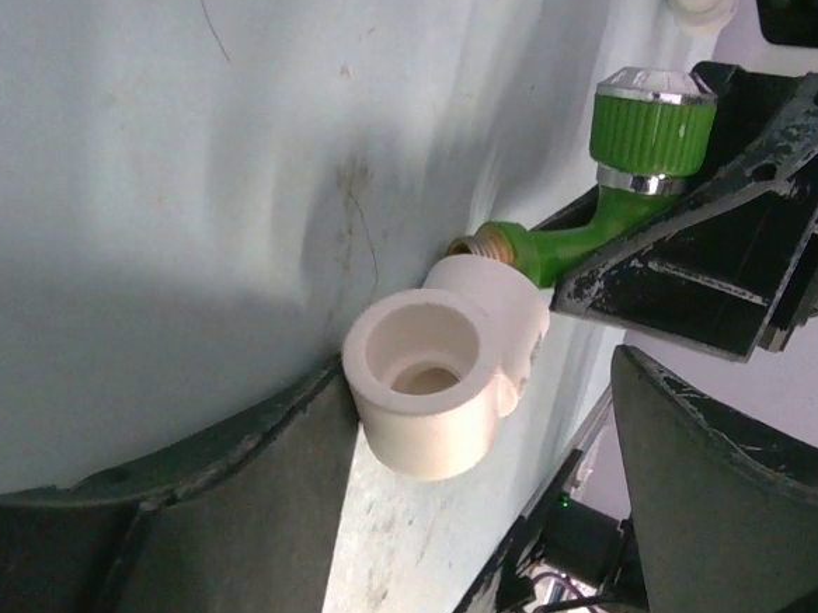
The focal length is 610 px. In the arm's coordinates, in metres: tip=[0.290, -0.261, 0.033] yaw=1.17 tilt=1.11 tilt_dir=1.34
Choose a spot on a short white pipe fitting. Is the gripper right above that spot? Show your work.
Short white pipe fitting: pixel (444, 341)
Where the gripper would land: (462, 352)
Offset right in the picture ≈ -0.004 m
Offset up in the picture ≈ 0.007 m
Picture right, in the arm's axes = (cos(yaw), sin(yaw)) = (cos(1.17), sin(1.17)) = (0.390, 0.921)
Picture up, in the arm's axes = (-sin(yaw), cos(yaw)) = (-0.921, 0.390)
Move = offset right · picture right + offset up · picture up = -0.004 · (0.390, 0.921) + 0.007 · (-0.921, 0.390) = (-0.008, -0.001) m
New position = tip + move = (0.290, -0.261) + (-0.008, -0.001) = (0.282, -0.262) m
Distance to move = √((-0.008)² + (-0.001)²) = 0.008 m
Lined up (within 0.02 m)? 0.008 < 0.02, so yes
